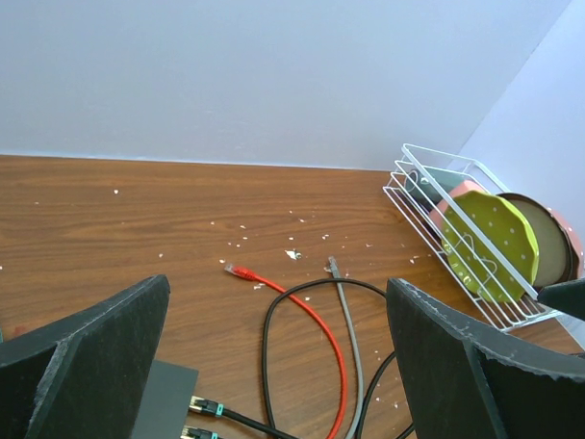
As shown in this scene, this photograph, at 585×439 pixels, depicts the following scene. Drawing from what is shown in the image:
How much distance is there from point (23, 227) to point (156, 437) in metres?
0.311

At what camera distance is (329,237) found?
0.657 metres

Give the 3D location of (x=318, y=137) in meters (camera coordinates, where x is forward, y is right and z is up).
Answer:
(0.760, 0.054, 0.166)

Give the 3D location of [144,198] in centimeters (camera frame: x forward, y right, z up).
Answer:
(57.0, -22.4, 3.1)

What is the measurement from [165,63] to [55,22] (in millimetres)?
136

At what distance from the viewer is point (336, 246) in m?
0.646

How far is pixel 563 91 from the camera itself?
0.771 m

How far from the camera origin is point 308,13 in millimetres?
573

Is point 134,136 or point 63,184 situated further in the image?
point 134,136

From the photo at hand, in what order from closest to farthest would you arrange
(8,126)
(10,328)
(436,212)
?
1. (10,328)
2. (8,126)
3. (436,212)

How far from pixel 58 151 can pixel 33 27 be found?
180 millimetres

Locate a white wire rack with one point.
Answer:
[415,158]

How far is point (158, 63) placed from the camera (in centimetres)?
53.9

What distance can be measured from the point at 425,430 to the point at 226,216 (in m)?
0.526

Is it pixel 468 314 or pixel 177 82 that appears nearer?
pixel 177 82

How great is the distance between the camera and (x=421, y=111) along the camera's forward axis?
0.820 meters

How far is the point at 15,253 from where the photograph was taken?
43.8 centimetres

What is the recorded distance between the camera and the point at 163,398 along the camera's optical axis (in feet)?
1.177
